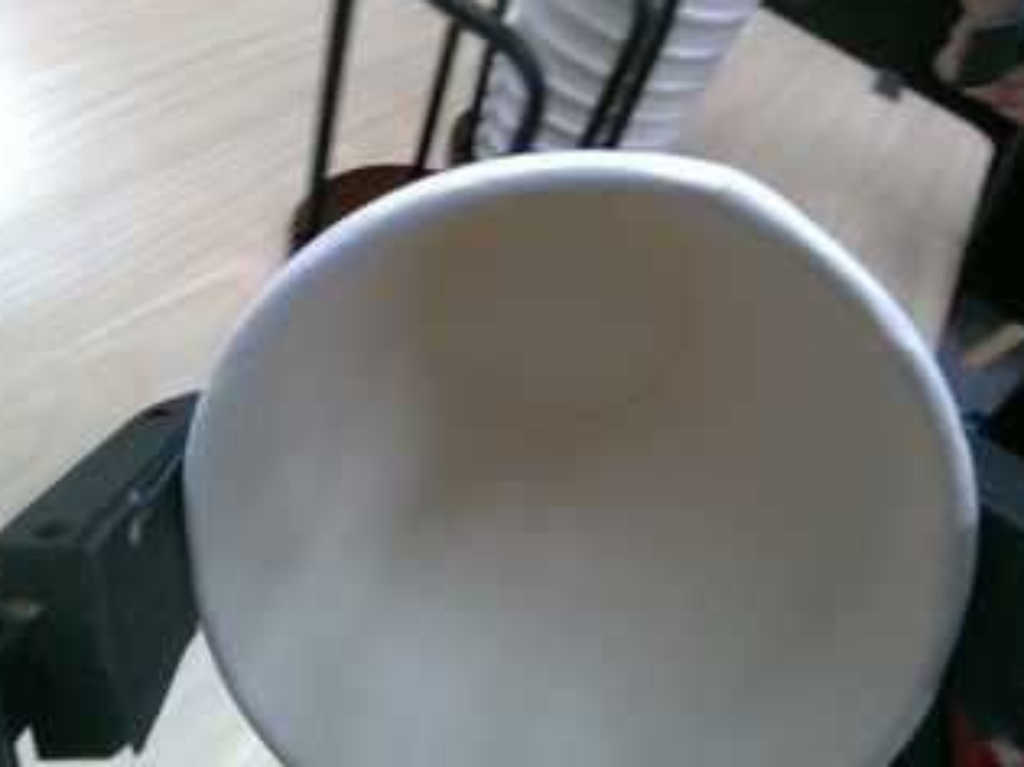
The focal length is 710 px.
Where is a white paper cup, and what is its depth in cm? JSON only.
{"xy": [580, 495], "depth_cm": 12.3}
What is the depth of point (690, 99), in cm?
28.5
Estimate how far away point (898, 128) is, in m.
0.499
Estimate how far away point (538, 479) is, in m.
0.127
